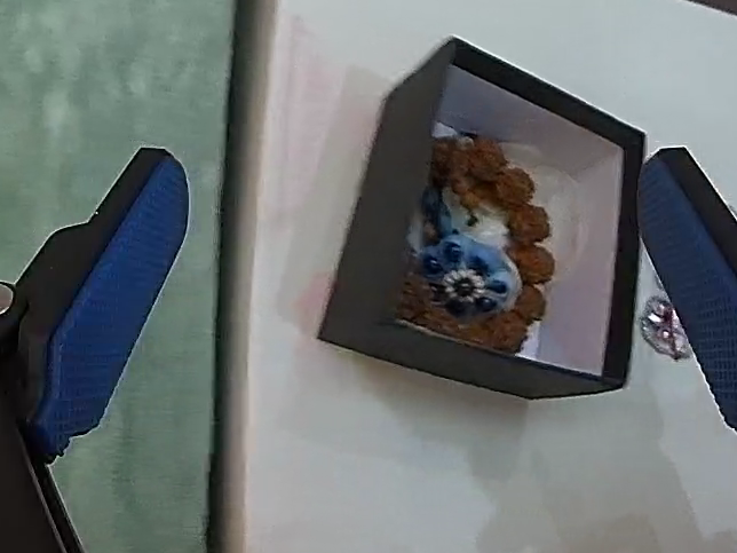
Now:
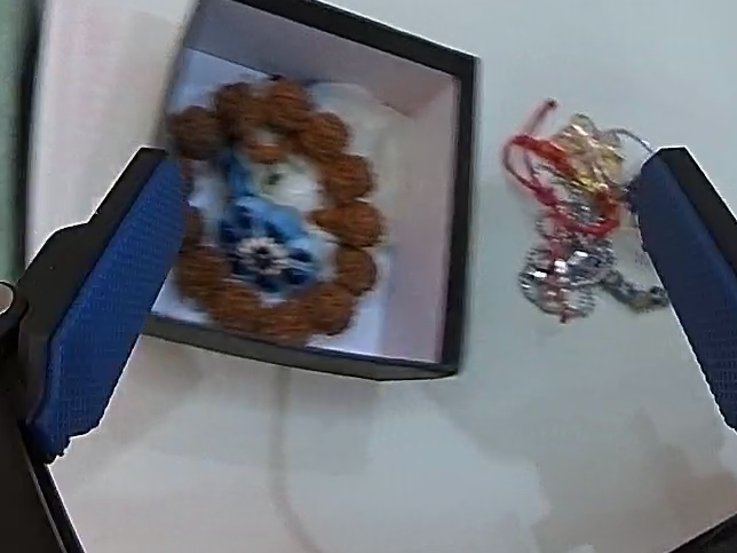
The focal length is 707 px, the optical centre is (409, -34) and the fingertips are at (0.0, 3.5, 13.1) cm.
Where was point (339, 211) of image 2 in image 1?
[521, 252]
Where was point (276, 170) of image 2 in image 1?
[474, 214]
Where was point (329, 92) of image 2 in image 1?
[515, 151]
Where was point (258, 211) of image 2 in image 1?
[465, 247]
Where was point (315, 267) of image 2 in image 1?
[504, 297]
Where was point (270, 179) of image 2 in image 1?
[470, 221]
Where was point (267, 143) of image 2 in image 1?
[469, 191]
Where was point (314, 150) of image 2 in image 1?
[504, 199]
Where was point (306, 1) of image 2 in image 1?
[521, 74]
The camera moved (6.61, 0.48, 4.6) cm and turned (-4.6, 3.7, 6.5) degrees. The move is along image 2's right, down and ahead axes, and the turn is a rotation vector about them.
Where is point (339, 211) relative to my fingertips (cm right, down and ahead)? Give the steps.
Same point in image 1: (521, 252)
Lens distortion: too large to triangulate
Depth by eye ~ 24.3 cm
Right of the camera ~ -2.5 cm
Down from the camera ~ 8.8 cm
From the fingertips = (right, down, depth) - fingertips = (-2.5, 8.8, 24.3) - (0.0, 3.5, 13.1) = (-2.5, 5.3, 11.2) cm
Between the fingers? no
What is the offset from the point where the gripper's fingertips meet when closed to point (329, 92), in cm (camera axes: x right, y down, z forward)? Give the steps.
Same point in image 1: (515, 151)
Lens distortion: small
With the camera's turn undone = (515, 151) rotated by (4.6, -3.7, -6.5) degrees = (484, 80)
Parallax in x = 484 - 329 = 155 px
Pixels from centre = 484 - 409 = 75 px
Depth = (focal length * move right - pixels from centre * move ahead) / parallax = (707 * 6.61 - 75 * 4.6) / 155 = (4673.27 - 345) / 155 = 4328.27 / 155 = 27.9 cm
Right of the camera = (x - centre x) * depth / focal length = (329 - 409) * 27.9 / 707 = -3.2 cm
Down from the camera = (y - centre y) * depth / focal length = (92 - (-34)) * 27.9 / 707 = 5.0 cm
From the fingertips = (right, down, depth) - fingertips = (-3.2, 5.0, 27.9) - (0.0, 3.5, 13.1) = (-3.2, 1.5, 14.8) cm
Between the fingers? no
